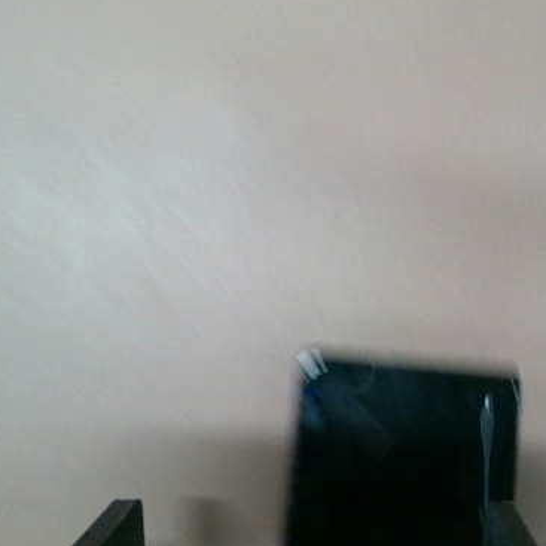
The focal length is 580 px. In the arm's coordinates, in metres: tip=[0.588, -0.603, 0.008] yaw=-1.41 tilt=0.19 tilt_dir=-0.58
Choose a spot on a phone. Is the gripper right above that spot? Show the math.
Phone: pixel (399, 514)
Going straight down, the gripper lands at: (315, 514)
Gap right in the image ~ 0.022 m
Gap up in the image ~ 0.003 m
Image right, in the arm's axes = (cos(yaw), sin(yaw)) = (cos(-1.41), sin(-1.41)) = (0.160, -0.987)
Image up, in the arm's axes = (-sin(yaw), cos(yaw)) = (0.987, 0.160)
Move = gap right * image right + gap up * image up = 0.022 * (0.160, -0.987) + 0.003 * (0.987, 0.160) = (0.006, -0.021) m
New position = tip + move = (0.588, -0.603) + (0.006, -0.021) = (0.594, -0.624) m
Length of the move = sqrt(0.006**2 + (-0.021)**2) = 0.022 m
Lined up (within 0.02 m)? 0.022 >= 0.02, so no
